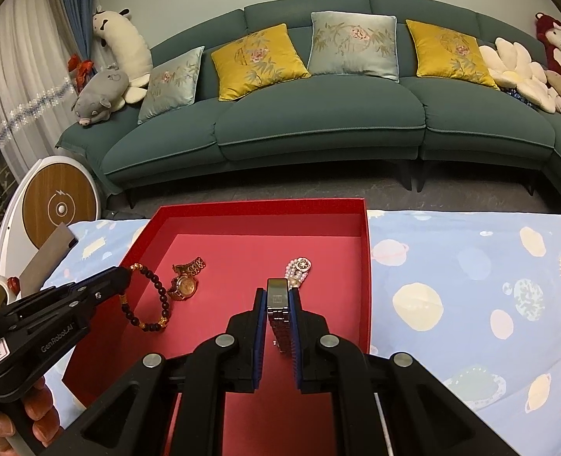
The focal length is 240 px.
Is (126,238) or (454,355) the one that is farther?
(126,238)

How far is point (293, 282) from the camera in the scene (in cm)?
20.5

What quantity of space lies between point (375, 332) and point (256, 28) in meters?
1.472

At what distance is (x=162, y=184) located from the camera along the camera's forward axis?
4.401ft

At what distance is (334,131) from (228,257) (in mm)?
571

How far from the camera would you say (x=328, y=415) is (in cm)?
12.7

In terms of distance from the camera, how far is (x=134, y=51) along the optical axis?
109.7cm

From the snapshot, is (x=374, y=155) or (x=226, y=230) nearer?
(x=226, y=230)

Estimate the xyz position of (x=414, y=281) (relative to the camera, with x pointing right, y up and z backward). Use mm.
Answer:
(122, -48, -188)

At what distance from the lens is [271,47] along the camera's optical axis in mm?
887

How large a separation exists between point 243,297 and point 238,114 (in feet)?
2.368

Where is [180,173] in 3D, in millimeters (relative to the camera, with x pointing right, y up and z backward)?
(-418, 230, -918)

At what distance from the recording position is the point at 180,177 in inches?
37.10

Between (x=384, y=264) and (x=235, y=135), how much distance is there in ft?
2.269

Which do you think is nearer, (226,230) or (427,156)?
(226,230)

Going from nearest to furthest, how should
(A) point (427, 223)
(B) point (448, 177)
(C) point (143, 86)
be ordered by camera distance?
1. (A) point (427, 223)
2. (B) point (448, 177)
3. (C) point (143, 86)

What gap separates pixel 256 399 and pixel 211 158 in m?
0.821

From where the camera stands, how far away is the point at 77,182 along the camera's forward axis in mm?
853

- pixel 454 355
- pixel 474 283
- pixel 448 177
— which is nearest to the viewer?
pixel 454 355

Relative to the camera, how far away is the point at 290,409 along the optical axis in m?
0.136

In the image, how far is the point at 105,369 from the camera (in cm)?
16.7

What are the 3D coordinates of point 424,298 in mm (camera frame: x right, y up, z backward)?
(125, -61, -174)

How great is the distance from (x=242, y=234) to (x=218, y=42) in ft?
4.471
